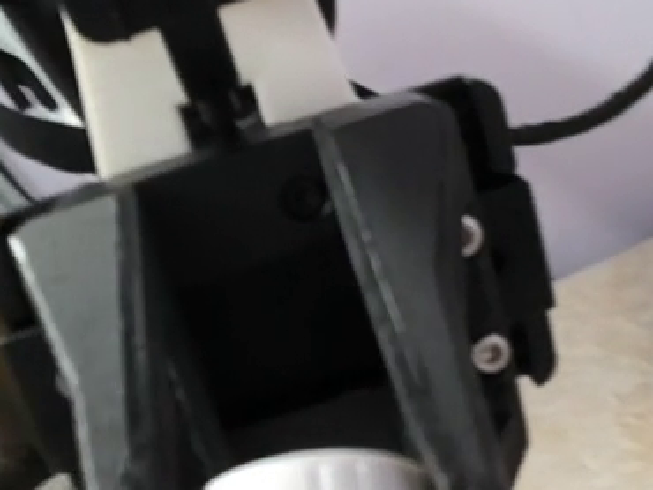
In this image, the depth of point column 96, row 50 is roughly 16.5 centimeters.
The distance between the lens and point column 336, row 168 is 13.0 centimeters.
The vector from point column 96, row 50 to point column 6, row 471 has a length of 90.9 centimeters.
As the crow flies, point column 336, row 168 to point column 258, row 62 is 4.3 centimeters.
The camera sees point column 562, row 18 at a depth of 66.8 centimeters.
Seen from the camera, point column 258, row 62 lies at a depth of 16.4 centimeters.
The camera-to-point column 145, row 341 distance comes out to 11.5 centimeters.
